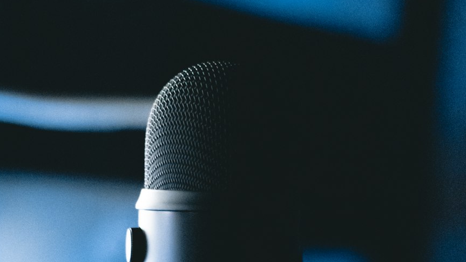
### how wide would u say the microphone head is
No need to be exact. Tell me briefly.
The microphone head: about 7 centimeters.

